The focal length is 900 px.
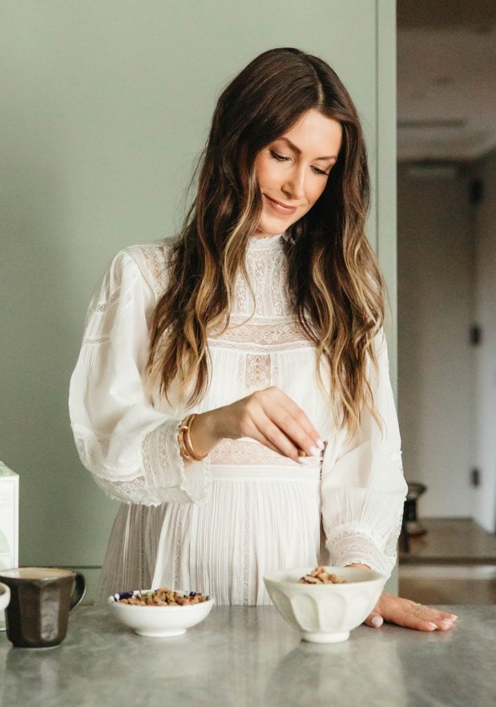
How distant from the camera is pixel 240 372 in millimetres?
1578

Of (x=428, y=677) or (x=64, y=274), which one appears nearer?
(x=428, y=677)

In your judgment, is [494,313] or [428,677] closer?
[428,677]

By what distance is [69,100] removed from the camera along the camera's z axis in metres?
2.17

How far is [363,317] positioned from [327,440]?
0.23 m

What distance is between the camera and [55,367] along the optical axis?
216cm

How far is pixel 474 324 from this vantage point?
544 cm

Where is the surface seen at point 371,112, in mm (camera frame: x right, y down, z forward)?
(302, -591, 2195)

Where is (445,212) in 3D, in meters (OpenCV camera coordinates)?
(1.19, -0.84, 5.38)

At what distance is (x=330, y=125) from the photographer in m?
1.56

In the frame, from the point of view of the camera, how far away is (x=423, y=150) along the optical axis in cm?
553

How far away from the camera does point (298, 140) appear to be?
1.52 metres

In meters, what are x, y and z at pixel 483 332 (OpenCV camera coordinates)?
(1.42, -0.13, 5.39)

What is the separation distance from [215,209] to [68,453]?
826 millimetres

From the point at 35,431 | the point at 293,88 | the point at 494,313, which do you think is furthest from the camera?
the point at 494,313

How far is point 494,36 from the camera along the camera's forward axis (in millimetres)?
4309

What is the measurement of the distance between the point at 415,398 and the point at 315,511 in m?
3.91

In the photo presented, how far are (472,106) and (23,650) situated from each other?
476cm

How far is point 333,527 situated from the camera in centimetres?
153

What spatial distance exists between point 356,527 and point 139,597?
1.55 feet

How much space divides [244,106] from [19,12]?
3.00 feet

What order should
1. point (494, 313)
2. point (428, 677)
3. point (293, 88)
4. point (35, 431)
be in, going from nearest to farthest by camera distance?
point (428, 677)
point (293, 88)
point (35, 431)
point (494, 313)

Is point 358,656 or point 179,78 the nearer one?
point 358,656
